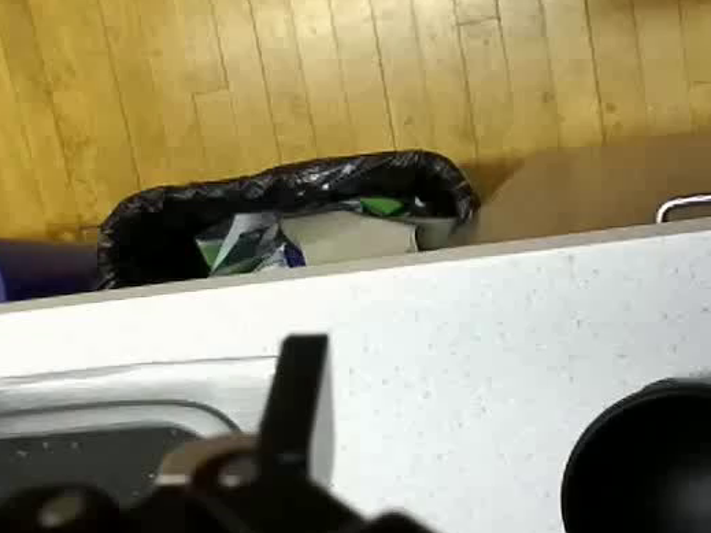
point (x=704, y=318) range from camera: 503 millimeters
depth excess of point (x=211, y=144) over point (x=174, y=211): 427 millimeters
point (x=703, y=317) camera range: 503 millimeters
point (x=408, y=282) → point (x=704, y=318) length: 155 millimeters
